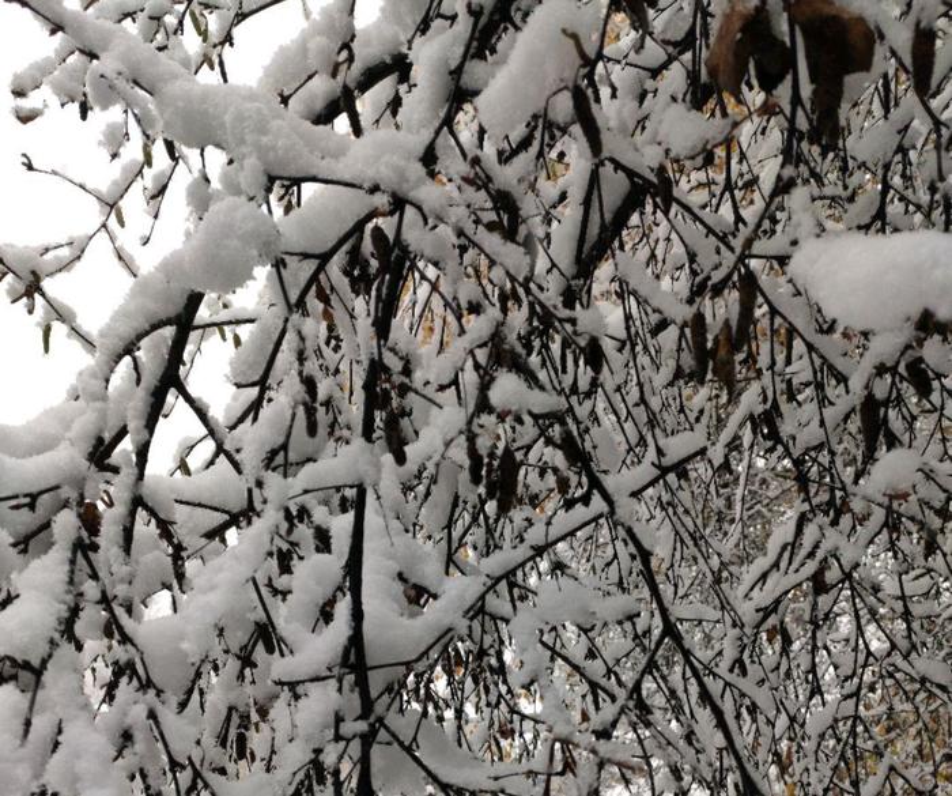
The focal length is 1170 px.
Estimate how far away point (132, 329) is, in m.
0.54
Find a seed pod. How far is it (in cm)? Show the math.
Location: (745, 308)
Edge pixels: (740, 350), (748, 271)
Apparent size = sqrt((748 - 740)^2 + (350 - 271)^2) = 79 px
Real size ≈ 3.0 cm
Depth = focal length * real size / apparent size = 1170 * 3.0 / 79 = 44.4 cm
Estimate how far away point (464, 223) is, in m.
0.47
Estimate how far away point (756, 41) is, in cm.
39.8
